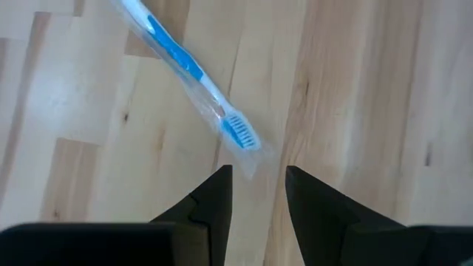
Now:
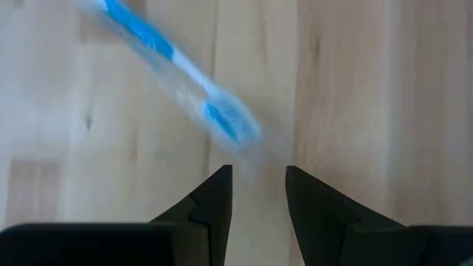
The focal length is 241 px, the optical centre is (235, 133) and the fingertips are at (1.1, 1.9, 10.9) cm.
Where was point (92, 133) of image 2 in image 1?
[127, 126]
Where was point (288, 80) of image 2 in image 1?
[283, 107]
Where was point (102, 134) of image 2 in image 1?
[135, 128]
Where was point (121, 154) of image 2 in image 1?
[149, 146]
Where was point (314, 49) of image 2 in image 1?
[304, 88]
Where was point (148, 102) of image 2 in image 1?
[177, 109]
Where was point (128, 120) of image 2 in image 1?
[159, 119]
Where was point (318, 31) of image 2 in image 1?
[311, 72]
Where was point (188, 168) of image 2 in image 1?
[201, 161]
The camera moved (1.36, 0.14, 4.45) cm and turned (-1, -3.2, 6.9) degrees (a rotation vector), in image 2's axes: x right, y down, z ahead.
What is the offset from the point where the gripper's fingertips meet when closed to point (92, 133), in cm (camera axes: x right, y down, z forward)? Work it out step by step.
Same point in image 1: (127, 126)
Lens distortion: small
With the camera's turn undone = (127, 126) rotated by (1, 3.2, -6.9) degrees = (142, 134)
Parallax in x = 142 - 92 = 50 px
Pixels from centre = 142 - 235 = -93 px
Depth = (focal length × move right - pixels from centre × move ahead) / parallax = (241 × 1.36 - (-93) × 4.45) / 50 = (327.76 - (-413.85)) / 50 = 741.61 / 50 = 14.8 cm
Right of the camera = (x - centre x) × depth / focal length = (92 - 235) × 14.8 / 241 = -8.8 cm
Down from the camera = (y - centre y) × depth / focal length = (133 - 133) × 14.8 / 241 = 0.0 cm
From the fingertips = (right, down, depth) - fingertips = (-8.8, 0.0, 14.8) - (1.1, 1.9, 10.9) = (-9.9, -1.9, 3.9) cm
Between the fingers? no
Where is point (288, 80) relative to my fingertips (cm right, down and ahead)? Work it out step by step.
Same point in image 1: (283, 107)
Lens distortion: small
With the camera's turn undone = (283, 107) rotated by (1, 3.2, -6.9) degrees = (293, 96)
Parallax in y = 96 - 80 = 16 px
Pixels from centre = 96 - 133 = -37 px
Depth = (focal length × move down - pixels from centre × move ahead) / parallax = (241 × 0.14 - (-37) × 4.45) / 16 = (33.74 - (-164.65)) / 16 = 198.39 / 16 = 12.4 cm
Right of the camera = (x - centre x) × depth / focal length = (288 - 235) × 12.4 / 241 = 2.7 cm
Down from the camera = (y - centre y) × depth / focal length = (80 - 133) × 12.4 / 241 = -2.7 cm
From the fingertips = (right, down, depth) - fingertips = (2.7, -2.7, 12.4) - (1.1, 1.9, 10.9) = (1.6, -4.6, 1.5) cm
Between the fingers? no
